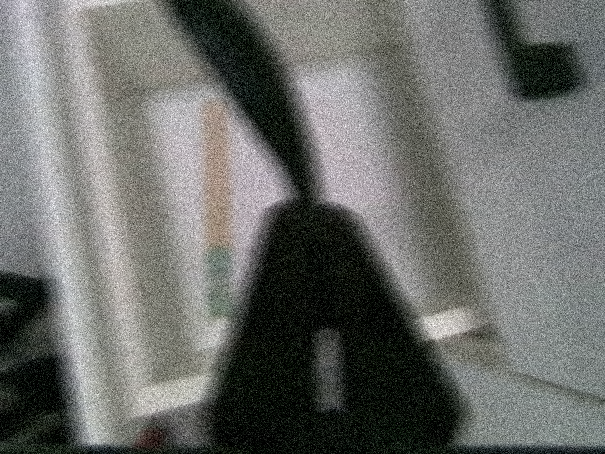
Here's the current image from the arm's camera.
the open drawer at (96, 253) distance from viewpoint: 0.29 m
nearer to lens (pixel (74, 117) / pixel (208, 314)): Pixel (74, 117)
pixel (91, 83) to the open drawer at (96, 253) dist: 0.13 m
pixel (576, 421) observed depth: 0.21 m
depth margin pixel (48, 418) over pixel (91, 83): 0.23 m
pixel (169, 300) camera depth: 0.42 m
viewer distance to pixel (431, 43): 0.27 m
